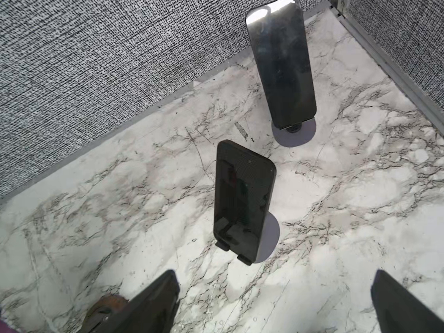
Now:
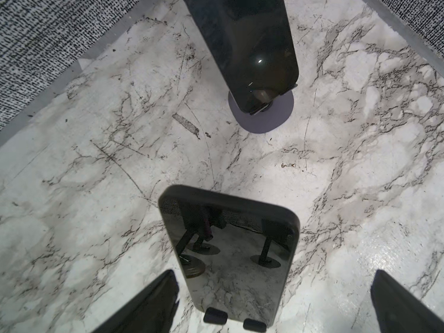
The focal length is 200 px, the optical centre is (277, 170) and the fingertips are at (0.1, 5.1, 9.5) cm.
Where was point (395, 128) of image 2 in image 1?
[391, 168]
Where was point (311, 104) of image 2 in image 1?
[328, 135]
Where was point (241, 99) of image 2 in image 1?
[275, 118]
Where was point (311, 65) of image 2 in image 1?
[334, 110]
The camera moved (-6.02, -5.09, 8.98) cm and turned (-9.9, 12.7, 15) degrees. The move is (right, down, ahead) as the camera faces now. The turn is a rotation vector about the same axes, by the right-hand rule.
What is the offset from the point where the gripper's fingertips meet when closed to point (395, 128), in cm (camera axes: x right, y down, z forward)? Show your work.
Same point in image 1: (391, 168)
Lens distortion: small
With the camera's turn undone = (391, 168) rotated by (9.9, -12.7, -15) degrees = (332, 113)
Shift in x = 332 - 395 = -63 px
Pixels from centre = 332 - 277 = 55 px
Depth = (focal length * move right - pixels from centre * move ahead) / shift = (200 * (-6.02) - 55 * 8.98) / (-63) = (-1204 - 493.9) / (-63) = -1697.9 / (-63) = 27.0 cm
Right of the camera ~ 16.0 cm
Down from the camera ~ -5.3 cm
From the fingertips = (right, down, depth) - fingertips = (16.0, -5.3, 27.0) - (0.1, 5.1, 9.5) = (15.9, -10.4, 17.5) cm
Would the fingertips close on that exact spot? no
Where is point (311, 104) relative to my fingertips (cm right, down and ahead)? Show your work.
Same point in image 1: (328, 135)
Lens distortion: small
With the camera's turn undone = (328, 135) rotated by (9.9, -12.7, -15) degrees = (269, 93)
Shift in x = 269 - 311 = -42 px
Pixels from centre = 269 - 277 = -8 px
Depth = (focal length * move right - pixels from centre * move ahead) / shift = (200 * (-6.02) - (-8) * 8.98) / (-42) = (-1204 - (-71.84)) / (-42) = -1132.16 / (-42) = 27.0 cm
Right of the camera ~ 4.6 cm
Down from the camera ~ -8.3 cm
From the fingertips = (right, down, depth) - fingertips = (4.6, -8.3, 27.0) - (0.1, 5.1, 9.5) = (4.5, -13.4, 17.5) cm
Would the fingertips close on that exact spot? no
